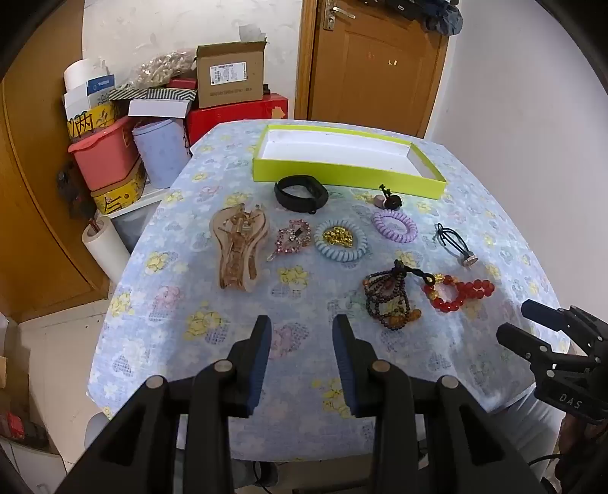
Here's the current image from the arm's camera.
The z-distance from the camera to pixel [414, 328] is 17 centimetres.
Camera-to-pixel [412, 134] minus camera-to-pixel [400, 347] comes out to 106 centimetres.
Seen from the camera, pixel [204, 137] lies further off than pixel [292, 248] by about 21 centimetres.
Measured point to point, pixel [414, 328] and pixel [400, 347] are 2 centimetres apart.
